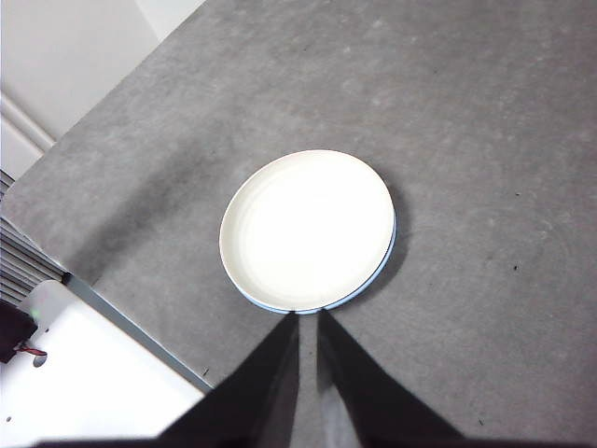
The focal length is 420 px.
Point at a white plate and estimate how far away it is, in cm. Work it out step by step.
Pixel: (308, 231)
Opposite edges: (220, 253), (393, 210)
Apparent size = √((393 - 220)² + (253 - 210)²) = 178 px
Physical size ≈ 20.3 cm
Distance from the camera = focal length · physical size / apparent size = 420 · 20.3 / 178 = 47.9 cm
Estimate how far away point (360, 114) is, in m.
0.58
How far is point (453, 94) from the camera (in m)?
0.55
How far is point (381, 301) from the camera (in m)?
0.43
